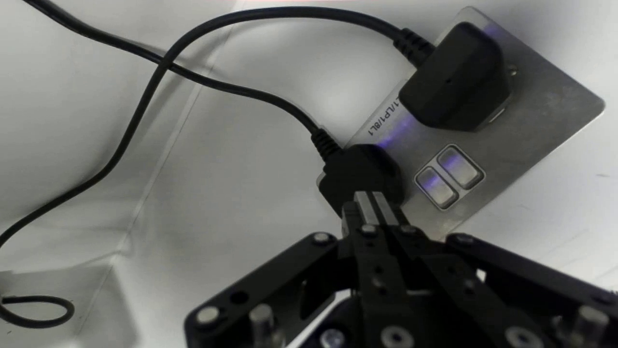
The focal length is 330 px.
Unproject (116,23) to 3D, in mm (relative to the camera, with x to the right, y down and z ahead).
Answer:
(-136, -108, 239)

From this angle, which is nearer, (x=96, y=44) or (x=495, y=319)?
(x=495, y=319)

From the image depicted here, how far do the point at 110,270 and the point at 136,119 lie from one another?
1.035ft

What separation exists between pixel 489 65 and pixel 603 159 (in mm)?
68

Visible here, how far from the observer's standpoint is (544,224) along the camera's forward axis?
0.551 feet

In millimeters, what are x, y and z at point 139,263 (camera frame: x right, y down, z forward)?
(-219, 120, 440)

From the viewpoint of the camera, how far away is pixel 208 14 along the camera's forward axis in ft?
0.902

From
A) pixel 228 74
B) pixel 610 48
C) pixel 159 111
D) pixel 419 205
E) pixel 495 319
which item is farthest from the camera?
pixel 159 111

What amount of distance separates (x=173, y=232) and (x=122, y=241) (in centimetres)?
13.3

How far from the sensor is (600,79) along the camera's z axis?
0.152 m

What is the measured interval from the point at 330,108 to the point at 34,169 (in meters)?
0.267

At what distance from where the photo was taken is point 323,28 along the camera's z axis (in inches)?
9.31

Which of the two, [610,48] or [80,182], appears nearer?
[610,48]

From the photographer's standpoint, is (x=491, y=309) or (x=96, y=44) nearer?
(x=491, y=309)

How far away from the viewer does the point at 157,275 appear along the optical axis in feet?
1.362

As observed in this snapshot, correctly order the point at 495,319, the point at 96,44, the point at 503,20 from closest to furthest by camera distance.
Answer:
the point at 495,319 < the point at 503,20 < the point at 96,44

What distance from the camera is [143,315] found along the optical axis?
1.460ft

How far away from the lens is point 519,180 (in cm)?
17.3

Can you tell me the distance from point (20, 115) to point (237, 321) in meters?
0.271

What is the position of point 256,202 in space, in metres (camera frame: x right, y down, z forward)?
(-0.042, 0.026, 0.295)

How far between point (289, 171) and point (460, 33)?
15.4 cm

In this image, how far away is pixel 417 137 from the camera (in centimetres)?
20.2

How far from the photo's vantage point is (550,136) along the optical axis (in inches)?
6.41
